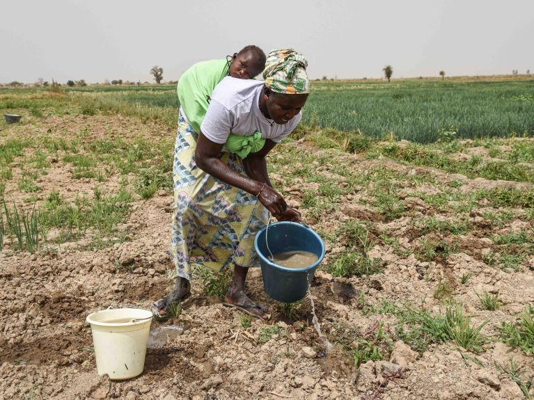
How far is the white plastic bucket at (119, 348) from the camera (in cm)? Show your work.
Endpoints: (119, 308), (119, 380)
Real size ≈ 30.2 cm
Size in the image = 380 - 308 = 72 px
Focal length ≈ 450 px
Distance = focal length · real size / size in the image = 450 · 30.2 / 72 = 188.8 cm
